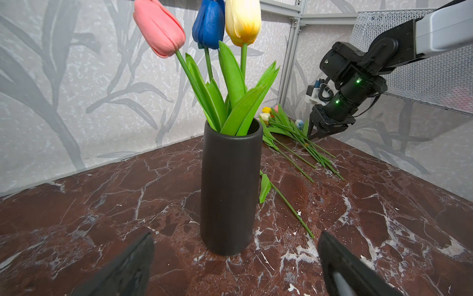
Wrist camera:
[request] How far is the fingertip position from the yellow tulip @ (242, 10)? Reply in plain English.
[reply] The gap between the jaw tips and the yellow tulip @ (242, 10) is about 0.176 m.
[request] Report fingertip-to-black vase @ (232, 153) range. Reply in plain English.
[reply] The straight-line distance between the gripper tips and the black vase is 0.103 m.
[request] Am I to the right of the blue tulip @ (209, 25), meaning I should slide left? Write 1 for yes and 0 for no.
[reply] 1
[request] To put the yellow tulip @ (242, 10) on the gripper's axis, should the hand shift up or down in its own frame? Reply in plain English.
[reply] In the gripper frame, the vertical direction toward the yellow tulip @ (242, 10) is up.
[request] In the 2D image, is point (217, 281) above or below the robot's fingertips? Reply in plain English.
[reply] Point (217, 281) appears below the robot's fingertips in the 2D image.
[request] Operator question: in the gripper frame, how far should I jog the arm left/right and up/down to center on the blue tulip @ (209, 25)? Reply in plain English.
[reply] Aligning the claw with the blue tulip @ (209, 25) in the gripper frame takes 0.024 m left and 0.116 m up.
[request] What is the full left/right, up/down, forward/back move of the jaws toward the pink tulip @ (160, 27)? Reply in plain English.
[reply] The gripper-frame move from the fingertips to the pink tulip @ (160, 27) is 0.064 m left, 0.111 m up and 0.114 m forward.
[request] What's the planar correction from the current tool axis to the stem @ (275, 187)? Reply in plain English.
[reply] The in-plane displacement from the gripper axis to the stem @ (275, 187) amounts to 0.104 m right and 0.184 m down.
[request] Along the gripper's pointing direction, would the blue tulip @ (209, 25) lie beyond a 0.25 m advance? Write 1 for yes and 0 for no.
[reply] 0
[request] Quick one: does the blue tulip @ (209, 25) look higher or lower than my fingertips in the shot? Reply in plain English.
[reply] The blue tulip @ (209, 25) is higher in the shot.
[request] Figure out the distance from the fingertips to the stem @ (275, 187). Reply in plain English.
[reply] Distance from the fingertips to the stem @ (275, 187): 0.343 m.
